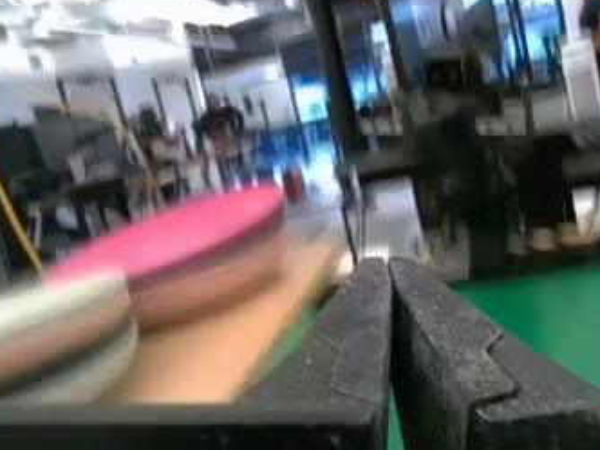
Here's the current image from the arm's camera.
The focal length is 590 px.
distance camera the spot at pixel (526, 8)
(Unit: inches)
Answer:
The estimated depth of the spot at pixel (526, 8) from the camera is 184.3in.
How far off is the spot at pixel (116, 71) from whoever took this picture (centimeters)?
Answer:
From the viewpoint of this photo, the spot at pixel (116, 71) is 513.5cm away.
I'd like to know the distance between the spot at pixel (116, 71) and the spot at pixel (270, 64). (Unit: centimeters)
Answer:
In the real scene, the spot at pixel (116, 71) and the spot at pixel (270, 64) are separated by 134.0cm, point to point.
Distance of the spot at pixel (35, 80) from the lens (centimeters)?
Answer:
The z-distance from the camera to the spot at pixel (35, 80) is 513.4cm.
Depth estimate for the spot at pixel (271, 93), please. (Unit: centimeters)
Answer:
Looking through the camera, the spot at pixel (271, 93) is about 529.1cm away.
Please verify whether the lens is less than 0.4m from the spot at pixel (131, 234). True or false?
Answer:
false
